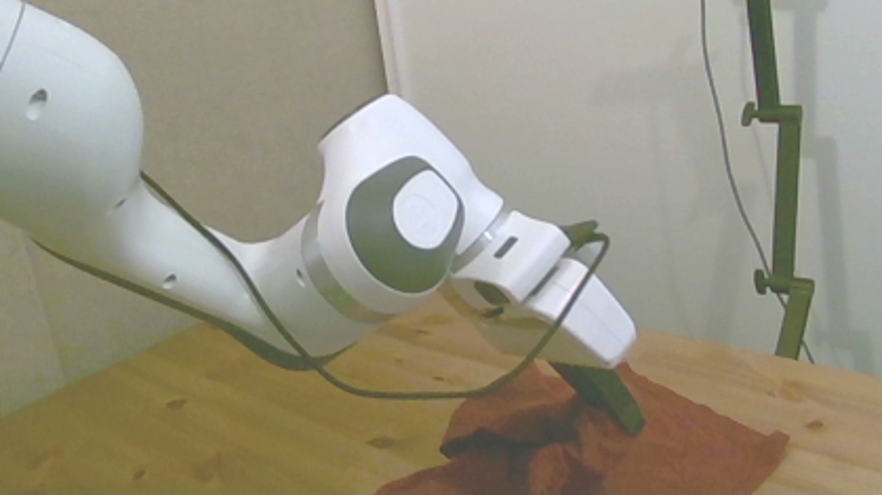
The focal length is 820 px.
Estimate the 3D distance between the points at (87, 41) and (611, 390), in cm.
46.6
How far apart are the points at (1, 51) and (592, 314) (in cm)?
39.5
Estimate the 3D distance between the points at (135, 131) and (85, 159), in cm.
3.8
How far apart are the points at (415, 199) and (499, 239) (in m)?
0.095
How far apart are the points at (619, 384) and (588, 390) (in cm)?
2.6
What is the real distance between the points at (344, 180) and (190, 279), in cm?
12.2
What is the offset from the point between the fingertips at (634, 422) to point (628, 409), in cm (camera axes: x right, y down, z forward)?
-0.8, -1.4, -1.3
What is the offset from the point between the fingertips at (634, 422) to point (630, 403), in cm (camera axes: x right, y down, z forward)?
-0.6, -1.9, -1.2
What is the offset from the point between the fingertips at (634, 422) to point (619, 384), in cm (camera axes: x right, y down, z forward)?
-1.6, -3.6, -1.7
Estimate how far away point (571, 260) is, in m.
0.593
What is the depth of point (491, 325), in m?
0.711
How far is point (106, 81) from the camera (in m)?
0.433
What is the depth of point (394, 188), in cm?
54.2
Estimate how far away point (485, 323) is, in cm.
72.1
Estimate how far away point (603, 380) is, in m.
0.662
